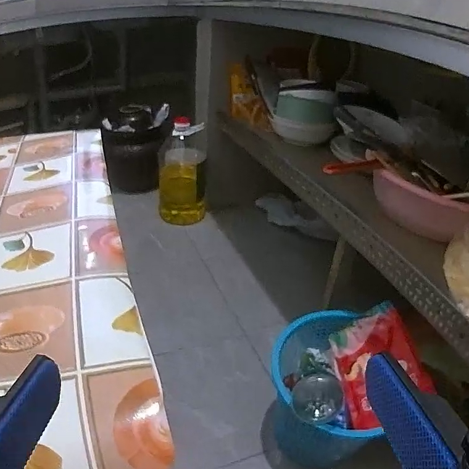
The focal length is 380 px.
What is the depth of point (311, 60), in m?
1.05
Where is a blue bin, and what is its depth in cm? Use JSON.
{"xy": [312, 447], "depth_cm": 53.6}
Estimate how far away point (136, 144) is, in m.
1.28
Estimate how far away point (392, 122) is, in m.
0.81
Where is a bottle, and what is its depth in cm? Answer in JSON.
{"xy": [181, 154], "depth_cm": 114.7}
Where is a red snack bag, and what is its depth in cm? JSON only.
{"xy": [377, 332], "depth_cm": 58.5}
